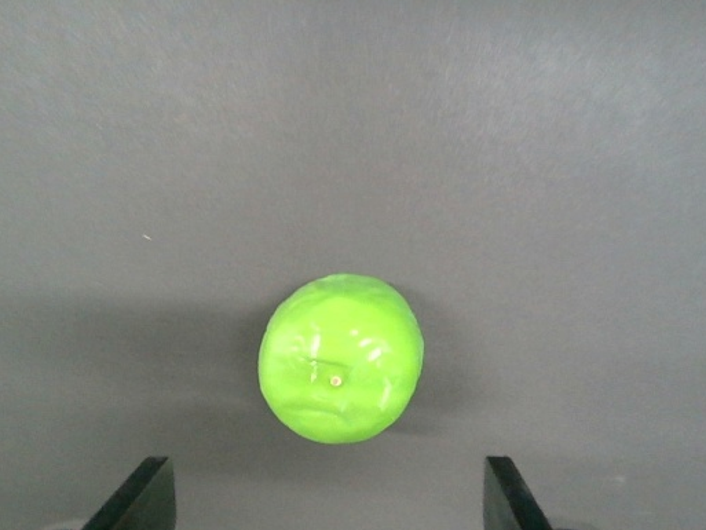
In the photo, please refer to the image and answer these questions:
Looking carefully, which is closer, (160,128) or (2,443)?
(160,128)

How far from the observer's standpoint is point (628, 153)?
27.3cm

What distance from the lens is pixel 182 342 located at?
11.41 inches

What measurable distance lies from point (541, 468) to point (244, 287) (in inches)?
7.57

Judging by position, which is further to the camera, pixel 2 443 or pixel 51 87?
pixel 2 443

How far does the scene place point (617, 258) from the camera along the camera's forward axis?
278 millimetres

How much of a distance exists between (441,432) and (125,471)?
18.1cm

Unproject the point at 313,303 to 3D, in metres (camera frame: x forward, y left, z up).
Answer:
(0.223, 0.017, -0.016)

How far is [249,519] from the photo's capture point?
0.299 meters

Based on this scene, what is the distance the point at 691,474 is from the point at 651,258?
0.408 ft

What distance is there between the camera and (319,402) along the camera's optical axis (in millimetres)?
215

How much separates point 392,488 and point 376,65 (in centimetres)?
22.8

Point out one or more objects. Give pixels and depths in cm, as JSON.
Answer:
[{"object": "apple", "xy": [341, 359], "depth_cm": 21.3}]

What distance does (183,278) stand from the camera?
0.939 feet

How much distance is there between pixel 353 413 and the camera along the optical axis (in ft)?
0.712

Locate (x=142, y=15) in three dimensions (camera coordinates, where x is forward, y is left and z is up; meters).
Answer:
(0.274, 0.107, 0.126)

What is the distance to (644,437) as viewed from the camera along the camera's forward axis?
0.287m
